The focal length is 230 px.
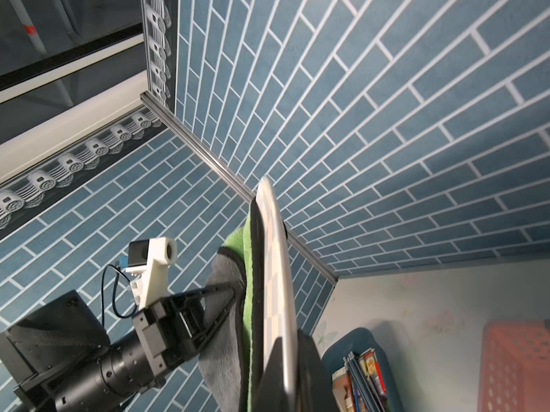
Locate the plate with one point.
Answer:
[276, 285]

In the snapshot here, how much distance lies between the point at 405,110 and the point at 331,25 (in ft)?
0.60

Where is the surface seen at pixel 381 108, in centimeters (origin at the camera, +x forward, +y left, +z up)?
(42.0, -19.8, 16.7)

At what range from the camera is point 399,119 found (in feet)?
1.36

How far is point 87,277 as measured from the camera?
625mm

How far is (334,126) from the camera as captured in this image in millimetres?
502

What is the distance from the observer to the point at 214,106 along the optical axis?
0.69m

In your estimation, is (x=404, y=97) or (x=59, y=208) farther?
(x=59, y=208)

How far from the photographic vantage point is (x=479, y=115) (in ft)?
1.12

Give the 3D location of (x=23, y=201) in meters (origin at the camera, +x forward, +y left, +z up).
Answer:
(0.604, 0.615, 0.009)

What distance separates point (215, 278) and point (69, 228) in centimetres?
59.3

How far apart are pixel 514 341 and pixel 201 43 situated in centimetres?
76.8

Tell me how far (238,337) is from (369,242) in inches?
21.84

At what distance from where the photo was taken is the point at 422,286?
55.2 cm

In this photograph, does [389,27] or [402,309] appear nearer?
[389,27]

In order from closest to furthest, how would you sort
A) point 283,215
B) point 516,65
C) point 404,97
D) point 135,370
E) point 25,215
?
point 135,370 → point 516,65 → point 404,97 → point 25,215 → point 283,215

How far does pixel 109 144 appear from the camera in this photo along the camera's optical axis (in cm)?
72.8

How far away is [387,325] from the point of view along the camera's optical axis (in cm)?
55.7
